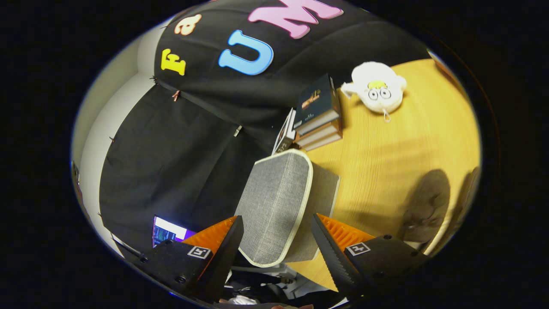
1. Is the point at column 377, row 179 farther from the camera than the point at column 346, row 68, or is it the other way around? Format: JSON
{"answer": "point at column 346, row 68"}
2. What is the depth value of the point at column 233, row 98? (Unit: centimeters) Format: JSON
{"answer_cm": 92.3}
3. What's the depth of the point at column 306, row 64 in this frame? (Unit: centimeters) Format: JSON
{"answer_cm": 54.5}
